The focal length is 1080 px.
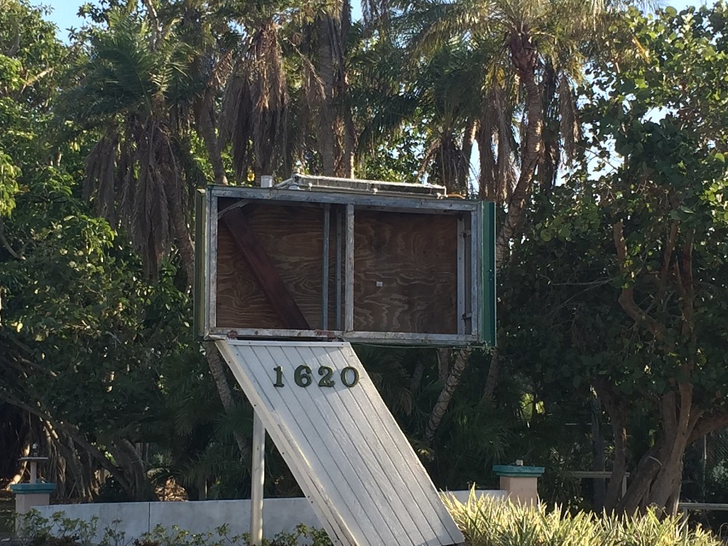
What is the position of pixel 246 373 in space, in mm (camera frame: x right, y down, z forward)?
(-1131, 960, 10354)

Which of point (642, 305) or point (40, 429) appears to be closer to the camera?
point (642, 305)

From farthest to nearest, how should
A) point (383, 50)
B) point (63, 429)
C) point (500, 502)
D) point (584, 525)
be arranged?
point (63, 429) → point (383, 50) → point (500, 502) → point (584, 525)

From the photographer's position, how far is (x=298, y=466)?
1025 centimetres

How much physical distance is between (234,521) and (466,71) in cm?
980

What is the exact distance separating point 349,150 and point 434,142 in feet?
7.22

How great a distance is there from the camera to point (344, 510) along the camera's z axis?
10174 mm

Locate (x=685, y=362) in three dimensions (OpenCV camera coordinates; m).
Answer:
(4.97, 1.38, 16.72)

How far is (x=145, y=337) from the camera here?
24155 millimetres

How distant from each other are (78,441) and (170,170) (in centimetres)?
794

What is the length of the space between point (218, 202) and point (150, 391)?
11761 mm

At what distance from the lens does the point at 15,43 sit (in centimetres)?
2972

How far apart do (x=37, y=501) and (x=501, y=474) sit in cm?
636

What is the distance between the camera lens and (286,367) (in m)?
10.6

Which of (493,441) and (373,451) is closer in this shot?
(373,451)

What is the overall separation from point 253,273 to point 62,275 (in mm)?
12215

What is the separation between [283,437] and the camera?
404 inches

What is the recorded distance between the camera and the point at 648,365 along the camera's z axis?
16983 millimetres

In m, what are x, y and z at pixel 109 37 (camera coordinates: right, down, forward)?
(-4.86, -4.50, 20.57)

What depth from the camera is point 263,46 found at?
20883 mm

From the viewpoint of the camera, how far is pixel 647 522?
35.1 feet

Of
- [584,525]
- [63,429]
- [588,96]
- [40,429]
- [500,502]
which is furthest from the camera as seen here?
[40,429]

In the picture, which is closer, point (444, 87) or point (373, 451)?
point (373, 451)
